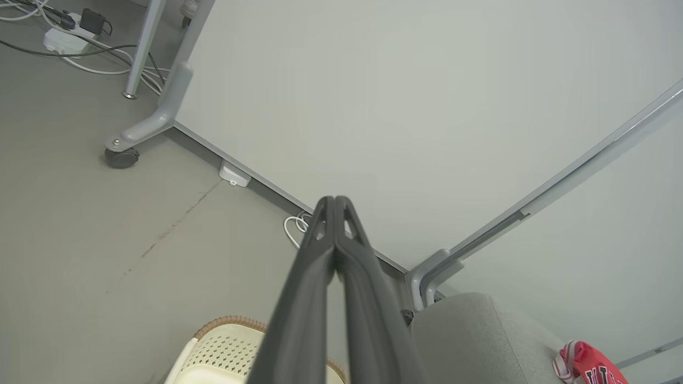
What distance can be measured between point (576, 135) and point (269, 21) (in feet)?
2.69

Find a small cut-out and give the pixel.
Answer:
(320, 232)

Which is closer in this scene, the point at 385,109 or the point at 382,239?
the point at 385,109

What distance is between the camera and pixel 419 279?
0.98 metres

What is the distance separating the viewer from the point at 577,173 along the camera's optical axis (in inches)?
28.91

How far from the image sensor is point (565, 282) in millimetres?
948

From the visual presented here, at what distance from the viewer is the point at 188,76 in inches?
26.58

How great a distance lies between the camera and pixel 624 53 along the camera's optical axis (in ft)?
1.84

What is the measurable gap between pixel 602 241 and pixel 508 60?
0.70m

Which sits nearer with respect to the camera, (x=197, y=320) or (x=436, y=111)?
(x=197, y=320)

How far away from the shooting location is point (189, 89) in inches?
27.45

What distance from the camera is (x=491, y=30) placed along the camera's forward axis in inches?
22.33

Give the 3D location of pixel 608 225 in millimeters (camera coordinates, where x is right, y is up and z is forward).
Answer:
(838, -106, 803)

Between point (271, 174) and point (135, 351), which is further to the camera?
point (271, 174)

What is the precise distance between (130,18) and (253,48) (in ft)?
3.26

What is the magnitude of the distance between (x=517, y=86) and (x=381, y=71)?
1.085ft

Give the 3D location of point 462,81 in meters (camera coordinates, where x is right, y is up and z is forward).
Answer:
(0.292, 0.268, 0.629)

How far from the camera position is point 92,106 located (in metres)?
0.69
